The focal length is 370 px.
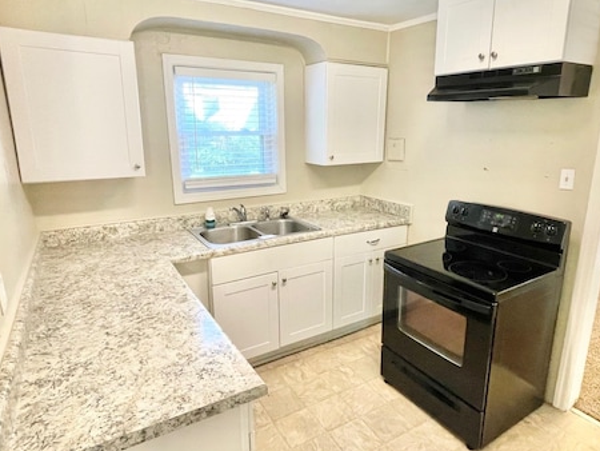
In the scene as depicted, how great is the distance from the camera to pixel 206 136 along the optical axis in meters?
2.76

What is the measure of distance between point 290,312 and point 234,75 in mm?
1772

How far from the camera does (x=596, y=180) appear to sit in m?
1.86

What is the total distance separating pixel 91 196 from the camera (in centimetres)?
241

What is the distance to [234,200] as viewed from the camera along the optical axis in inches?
115

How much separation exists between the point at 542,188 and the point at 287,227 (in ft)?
5.86

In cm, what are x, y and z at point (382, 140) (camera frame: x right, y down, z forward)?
(71, -73, 314)

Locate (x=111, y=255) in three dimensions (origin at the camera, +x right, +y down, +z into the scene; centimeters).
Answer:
(-107, 17, 221)

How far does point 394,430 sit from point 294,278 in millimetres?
1089

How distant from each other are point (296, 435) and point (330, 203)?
1.87 m

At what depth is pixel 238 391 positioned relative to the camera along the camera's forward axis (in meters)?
1.05

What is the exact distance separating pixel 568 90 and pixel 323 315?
206 centimetres

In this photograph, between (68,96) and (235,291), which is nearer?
(68,96)

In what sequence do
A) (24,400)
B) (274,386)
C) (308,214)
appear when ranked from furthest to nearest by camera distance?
(308,214), (274,386), (24,400)

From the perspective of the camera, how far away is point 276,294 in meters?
2.57

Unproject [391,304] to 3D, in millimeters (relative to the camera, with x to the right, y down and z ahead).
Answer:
(570, 488, 2294)

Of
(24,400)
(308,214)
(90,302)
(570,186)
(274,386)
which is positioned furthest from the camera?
(308,214)

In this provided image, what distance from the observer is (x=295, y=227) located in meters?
3.01

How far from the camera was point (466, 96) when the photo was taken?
7.16 ft

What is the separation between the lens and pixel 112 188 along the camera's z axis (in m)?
2.47

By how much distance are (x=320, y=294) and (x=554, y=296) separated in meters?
1.47

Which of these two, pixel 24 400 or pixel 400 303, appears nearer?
pixel 24 400
